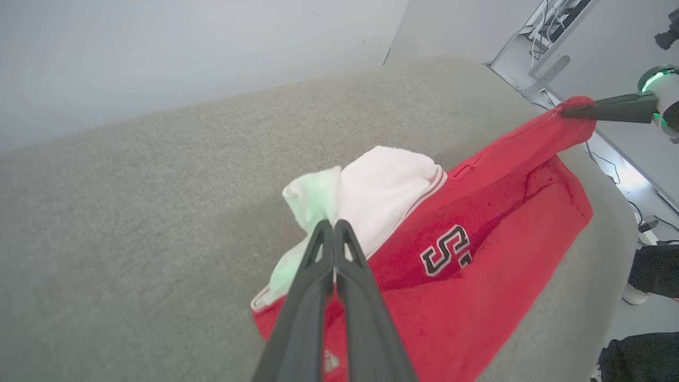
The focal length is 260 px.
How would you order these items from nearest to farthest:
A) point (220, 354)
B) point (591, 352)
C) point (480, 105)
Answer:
point (220, 354)
point (591, 352)
point (480, 105)

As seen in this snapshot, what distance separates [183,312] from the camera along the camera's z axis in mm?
188

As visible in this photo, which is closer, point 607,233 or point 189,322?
point 189,322

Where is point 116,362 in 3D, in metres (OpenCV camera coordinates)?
(-0.150, 0.124, 0.163)

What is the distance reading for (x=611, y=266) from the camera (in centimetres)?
33.4

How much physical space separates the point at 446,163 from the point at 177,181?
322mm

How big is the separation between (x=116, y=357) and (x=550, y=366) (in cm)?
36.9

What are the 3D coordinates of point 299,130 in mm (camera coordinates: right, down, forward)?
(-51, -64, 334)

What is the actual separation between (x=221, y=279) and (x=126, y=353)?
75mm

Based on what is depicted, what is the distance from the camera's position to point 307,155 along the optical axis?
0.310 metres

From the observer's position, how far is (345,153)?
322 millimetres

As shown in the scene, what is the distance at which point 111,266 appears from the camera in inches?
7.74

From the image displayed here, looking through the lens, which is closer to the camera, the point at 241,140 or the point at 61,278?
the point at 61,278

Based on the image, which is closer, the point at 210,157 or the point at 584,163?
the point at 210,157

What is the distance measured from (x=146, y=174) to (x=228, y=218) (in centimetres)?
9.5

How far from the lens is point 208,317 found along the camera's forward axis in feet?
0.621

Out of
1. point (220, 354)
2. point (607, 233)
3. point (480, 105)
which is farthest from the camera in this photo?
point (480, 105)

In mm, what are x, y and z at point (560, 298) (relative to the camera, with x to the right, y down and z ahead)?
(250, 136, 280)

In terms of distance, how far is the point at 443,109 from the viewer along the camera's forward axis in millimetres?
447

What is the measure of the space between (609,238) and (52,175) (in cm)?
69.3

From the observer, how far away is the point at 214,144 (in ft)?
0.947

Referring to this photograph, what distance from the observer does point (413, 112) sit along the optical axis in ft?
1.372

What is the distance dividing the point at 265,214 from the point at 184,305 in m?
0.096
